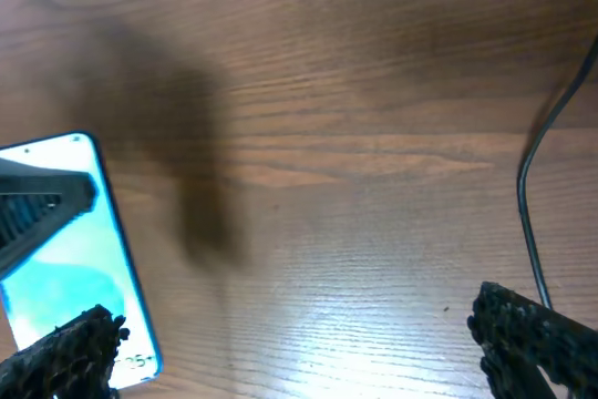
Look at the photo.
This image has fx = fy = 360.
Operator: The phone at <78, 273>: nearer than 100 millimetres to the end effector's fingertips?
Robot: No
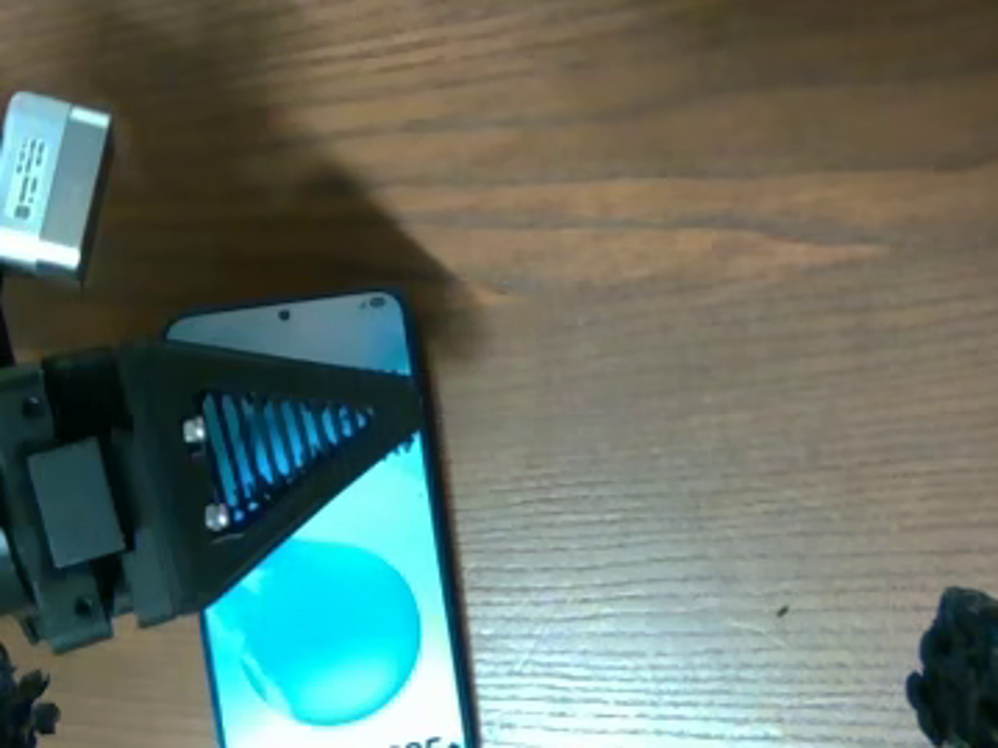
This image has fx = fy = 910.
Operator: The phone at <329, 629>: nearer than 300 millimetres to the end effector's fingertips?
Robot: Yes
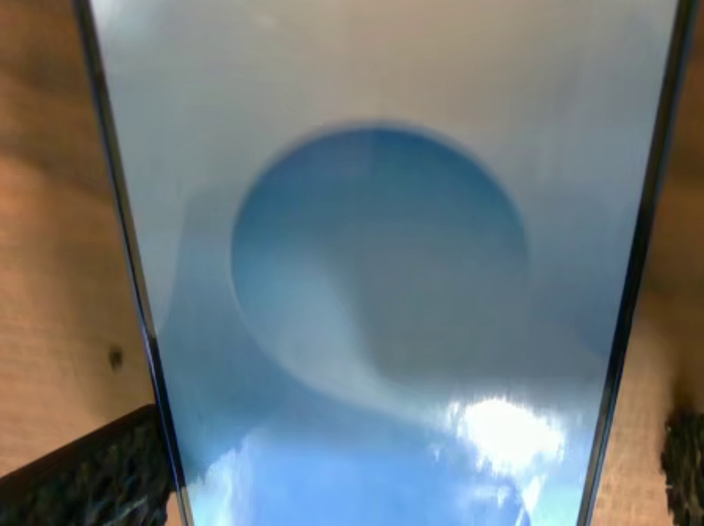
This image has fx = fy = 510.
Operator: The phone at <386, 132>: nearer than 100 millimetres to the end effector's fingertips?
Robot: Yes
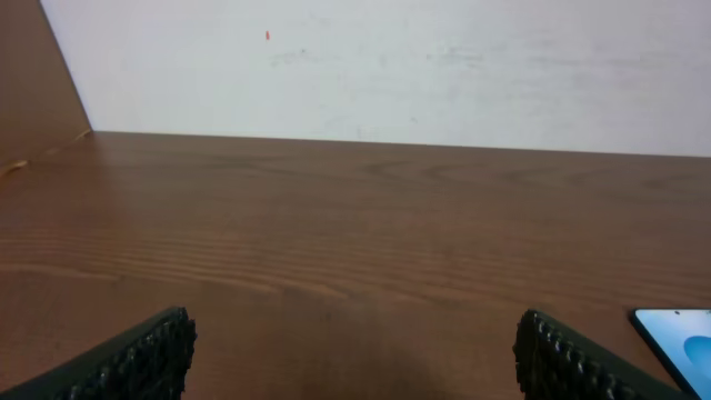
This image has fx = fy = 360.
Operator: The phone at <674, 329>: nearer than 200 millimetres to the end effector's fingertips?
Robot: No
